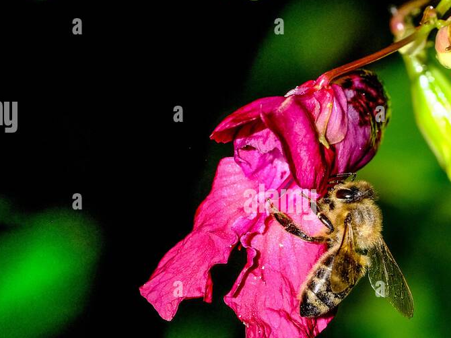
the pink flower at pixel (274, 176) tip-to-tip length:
29 millimeters
